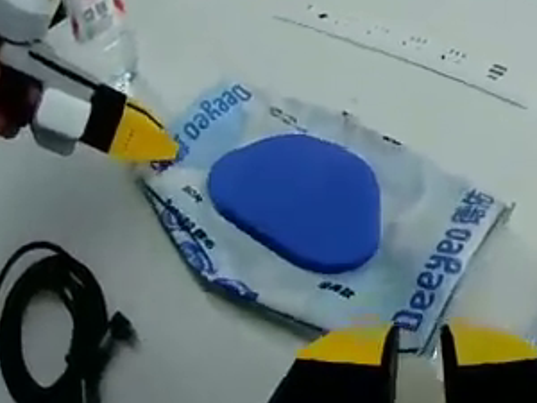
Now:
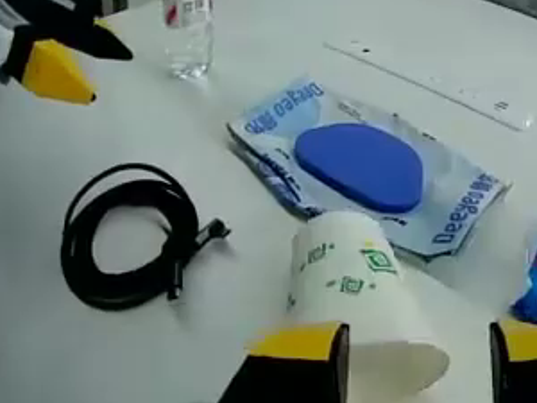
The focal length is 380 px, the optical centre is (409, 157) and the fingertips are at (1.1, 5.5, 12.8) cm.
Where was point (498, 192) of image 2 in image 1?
[494, 221]
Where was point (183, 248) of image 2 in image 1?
[87, 359]
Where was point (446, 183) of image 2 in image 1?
[415, 218]
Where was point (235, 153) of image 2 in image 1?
[142, 199]
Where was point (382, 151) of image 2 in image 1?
[324, 174]
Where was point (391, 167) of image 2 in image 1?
[335, 199]
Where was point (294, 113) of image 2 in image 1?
[211, 132]
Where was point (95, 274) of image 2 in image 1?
[28, 382]
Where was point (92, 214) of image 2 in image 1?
[12, 310]
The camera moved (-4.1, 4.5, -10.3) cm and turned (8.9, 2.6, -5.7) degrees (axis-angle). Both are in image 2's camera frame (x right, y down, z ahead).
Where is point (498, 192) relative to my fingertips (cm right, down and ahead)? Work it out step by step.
Same point in image 1: (494, 221)
Lens distortion: small
Corrected for the turn = (494, 221) rotated by (-8.9, -2.6, 5.7) degrees = (469, 291)
Shift in y = 291 - 192 = 99 px
Pixels from centre = 291 - 157 = 134 px
Depth = (focal length × move down - pixels from centre × move ahead) / shift = (380 × 4.5 - 134 × (-10.3)) / 99 = (1710 - (-1380.2)) / 99 = 3090.2 / 99 = 31.2 cm
Right of the camera ≈ 7.4 cm
Down from the camera ≈ 3.0 cm
Offset = (right, down, depth) - fingertips = (7.4, 3.0, 31.2) - (1.1, 5.5, 12.8) = (6.3, -2.5, 18.4) cm
Would closing now pinch that exact spot? no
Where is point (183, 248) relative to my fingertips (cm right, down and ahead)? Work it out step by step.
Same point in image 1: (87, 359)
Lens distortion: too large to triangulate
Estimated depth ≈ 20.9 cm
Right of the camera ≈ -14.7 cm
Down from the camera ≈ 5.9 cm
Offset = (right, down, depth) - fingertips = (-14.7, 5.9, 20.9) - (1.1, 5.5, 12.8) = (-15.8, 0.4, 8.1) cm
Would closing now pinch that exact spot? no
